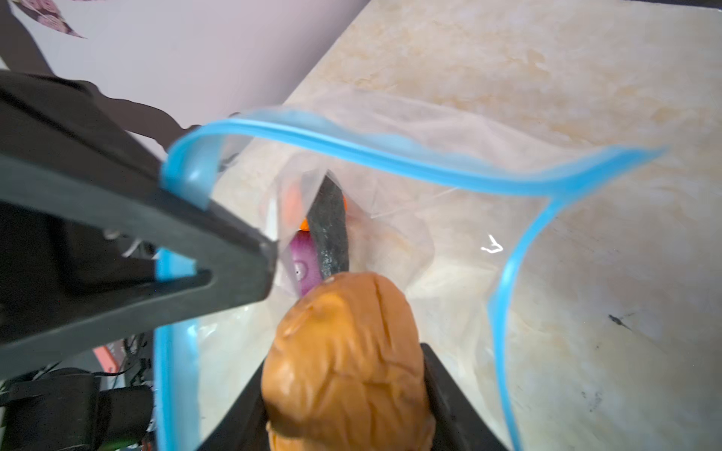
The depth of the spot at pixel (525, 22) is 0.329 m.
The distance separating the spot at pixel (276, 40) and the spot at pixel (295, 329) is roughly 0.565 m.
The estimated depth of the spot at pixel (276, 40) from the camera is 0.498 m.
